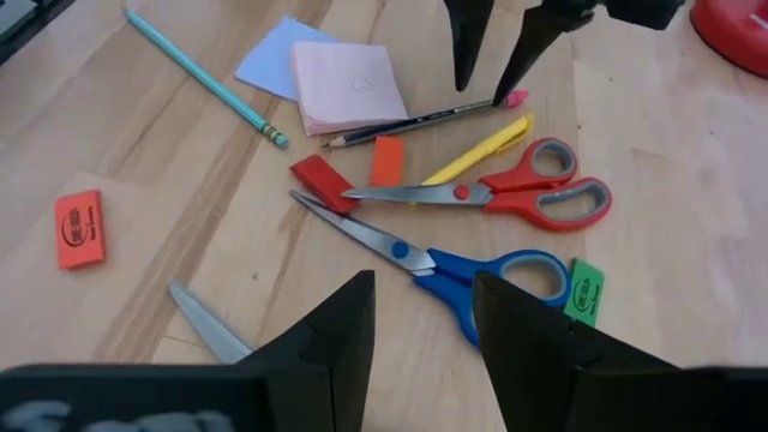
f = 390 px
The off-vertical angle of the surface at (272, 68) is 88 deg.
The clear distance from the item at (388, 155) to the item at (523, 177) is 52 millimeters.
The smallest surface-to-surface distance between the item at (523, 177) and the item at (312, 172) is 86 millimeters.
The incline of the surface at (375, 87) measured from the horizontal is 7 deg.
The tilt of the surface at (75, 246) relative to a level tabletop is 1 deg.
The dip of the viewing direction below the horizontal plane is 59 deg.
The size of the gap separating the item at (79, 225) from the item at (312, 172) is 107 millimeters.
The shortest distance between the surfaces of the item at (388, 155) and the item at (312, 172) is 13 millimeters.
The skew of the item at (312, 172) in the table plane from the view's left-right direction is 44 deg.
